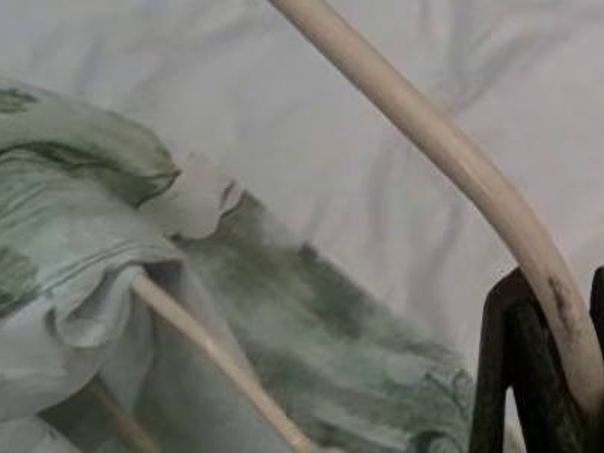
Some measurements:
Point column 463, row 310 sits 54 centimeters from the camera.
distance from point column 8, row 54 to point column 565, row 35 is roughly 33 centimeters
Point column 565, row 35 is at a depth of 62 centimeters.
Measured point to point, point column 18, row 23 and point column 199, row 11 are 10 centimeters apart.
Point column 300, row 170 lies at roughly 58 centimeters from the camera.
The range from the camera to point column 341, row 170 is 58 centimeters.
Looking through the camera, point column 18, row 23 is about 61 centimeters away.
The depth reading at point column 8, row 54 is 60 centimeters.
